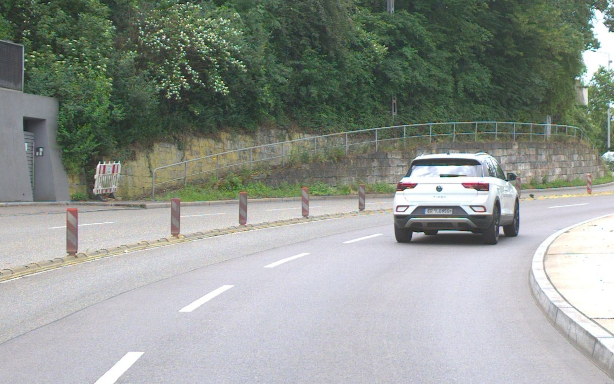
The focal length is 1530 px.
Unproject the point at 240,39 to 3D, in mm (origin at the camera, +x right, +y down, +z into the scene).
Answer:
(-2080, -4783, 48341)

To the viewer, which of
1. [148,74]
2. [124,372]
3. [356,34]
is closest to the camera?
[124,372]

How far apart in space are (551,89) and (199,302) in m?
52.5

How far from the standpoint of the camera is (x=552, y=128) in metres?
72.7

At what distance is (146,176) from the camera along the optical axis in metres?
45.2

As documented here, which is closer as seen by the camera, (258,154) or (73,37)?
(73,37)

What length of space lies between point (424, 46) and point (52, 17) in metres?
18.3

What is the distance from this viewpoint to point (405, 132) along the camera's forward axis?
59.1 m

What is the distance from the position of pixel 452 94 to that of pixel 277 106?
12.9 meters

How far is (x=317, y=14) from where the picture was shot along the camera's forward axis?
5303 centimetres

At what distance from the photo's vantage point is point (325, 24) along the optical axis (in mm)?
53463

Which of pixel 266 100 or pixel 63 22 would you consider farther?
pixel 266 100

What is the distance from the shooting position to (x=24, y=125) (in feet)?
130

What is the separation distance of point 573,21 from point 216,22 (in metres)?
25.6

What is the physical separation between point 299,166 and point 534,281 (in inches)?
1249

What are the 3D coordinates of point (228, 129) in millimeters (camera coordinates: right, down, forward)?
(-2548, -2002, 49574)

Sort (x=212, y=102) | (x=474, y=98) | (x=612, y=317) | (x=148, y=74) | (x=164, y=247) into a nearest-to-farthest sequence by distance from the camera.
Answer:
1. (x=612, y=317)
2. (x=164, y=247)
3. (x=148, y=74)
4. (x=212, y=102)
5. (x=474, y=98)

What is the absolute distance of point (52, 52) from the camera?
43.1 m

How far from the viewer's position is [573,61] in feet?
238

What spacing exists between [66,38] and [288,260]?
23.4 metres

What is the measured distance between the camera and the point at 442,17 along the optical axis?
66.1m

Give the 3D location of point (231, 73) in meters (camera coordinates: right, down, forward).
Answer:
(-2.38, -3.68, 47.92)

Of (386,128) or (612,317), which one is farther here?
(386,128)
